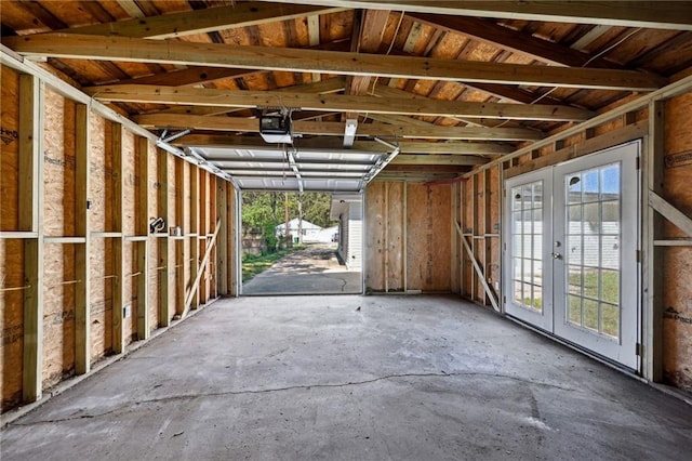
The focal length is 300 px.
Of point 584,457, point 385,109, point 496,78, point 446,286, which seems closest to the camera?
point 584,457

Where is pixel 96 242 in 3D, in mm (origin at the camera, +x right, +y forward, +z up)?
(-2454, 2932, -122)

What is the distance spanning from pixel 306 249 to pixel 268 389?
17889mm

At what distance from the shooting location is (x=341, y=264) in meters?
12.5

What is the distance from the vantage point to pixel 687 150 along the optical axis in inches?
94.1

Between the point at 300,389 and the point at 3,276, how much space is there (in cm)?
224

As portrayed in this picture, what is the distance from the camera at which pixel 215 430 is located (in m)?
1.93

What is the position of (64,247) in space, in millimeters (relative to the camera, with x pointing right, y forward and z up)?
(-2427, 2566, -144)

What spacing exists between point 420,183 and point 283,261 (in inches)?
328

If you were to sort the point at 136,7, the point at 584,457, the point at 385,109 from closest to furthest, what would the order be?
the point at 584,457 < the point at 136,7 < the point at 385,109

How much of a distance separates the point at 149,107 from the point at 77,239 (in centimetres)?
172

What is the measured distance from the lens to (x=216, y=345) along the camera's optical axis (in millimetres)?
3428

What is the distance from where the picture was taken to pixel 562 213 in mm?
3533

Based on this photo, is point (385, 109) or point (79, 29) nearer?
point (79, 29)

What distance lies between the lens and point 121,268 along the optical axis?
3141 millimetres

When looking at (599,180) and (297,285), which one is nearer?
(599,180)

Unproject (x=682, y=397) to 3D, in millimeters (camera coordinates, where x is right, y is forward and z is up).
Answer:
(2593, 2293, -1286)

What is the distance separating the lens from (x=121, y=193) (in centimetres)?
314

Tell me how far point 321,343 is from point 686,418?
118 inches

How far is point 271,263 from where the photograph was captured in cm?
1224

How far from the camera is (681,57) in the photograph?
7.64 ft

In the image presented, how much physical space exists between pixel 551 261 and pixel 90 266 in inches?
198

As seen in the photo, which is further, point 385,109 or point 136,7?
point 385,109
